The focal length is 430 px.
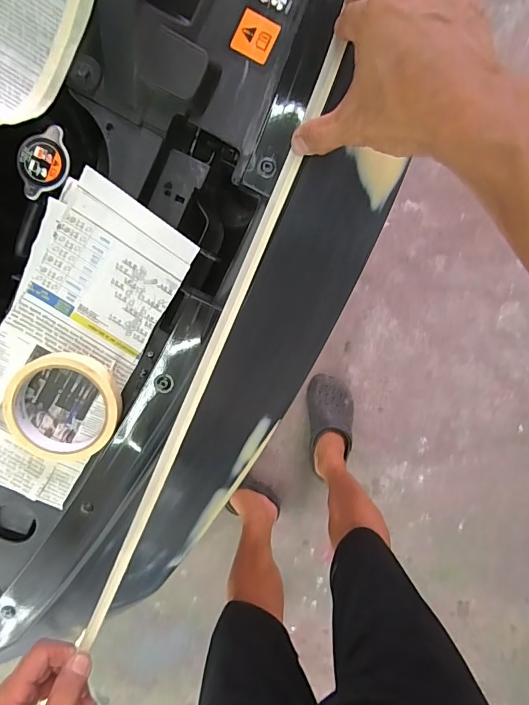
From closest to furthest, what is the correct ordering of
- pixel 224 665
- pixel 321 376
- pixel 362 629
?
pixel 362 629 → pixel 224 665 → pixel 321 376

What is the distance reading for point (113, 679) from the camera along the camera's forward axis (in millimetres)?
1233

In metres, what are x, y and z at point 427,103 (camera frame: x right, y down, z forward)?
(0.092, -0.141, 0.242)

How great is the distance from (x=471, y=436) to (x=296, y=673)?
2.433 ft

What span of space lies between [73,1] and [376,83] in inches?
9.80

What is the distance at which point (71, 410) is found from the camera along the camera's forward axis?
0.392 metres

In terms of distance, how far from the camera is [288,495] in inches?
45.34

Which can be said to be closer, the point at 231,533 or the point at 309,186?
the point at 309,186

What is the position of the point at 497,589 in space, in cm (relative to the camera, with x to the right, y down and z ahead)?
(63.2, 64.1, 115.8)

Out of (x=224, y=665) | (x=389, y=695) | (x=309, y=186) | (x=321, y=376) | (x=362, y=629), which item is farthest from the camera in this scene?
(x=321, y=376)

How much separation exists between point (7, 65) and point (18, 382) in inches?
10.15

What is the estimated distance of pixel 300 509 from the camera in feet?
3.805

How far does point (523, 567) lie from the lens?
3.781 feet

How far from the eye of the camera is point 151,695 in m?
1.244

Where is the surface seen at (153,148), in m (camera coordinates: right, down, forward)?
(-0.094, -0.173, 0.362)

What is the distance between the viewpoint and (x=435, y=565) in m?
1.131

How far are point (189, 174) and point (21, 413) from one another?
258mm

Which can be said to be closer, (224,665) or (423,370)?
(224,665)

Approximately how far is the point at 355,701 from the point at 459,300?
0.879 meters

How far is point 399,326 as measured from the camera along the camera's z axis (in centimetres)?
108.5

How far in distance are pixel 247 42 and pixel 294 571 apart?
1182 millimetres

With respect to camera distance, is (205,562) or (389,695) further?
(205,562)

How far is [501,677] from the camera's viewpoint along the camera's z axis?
1.175 m
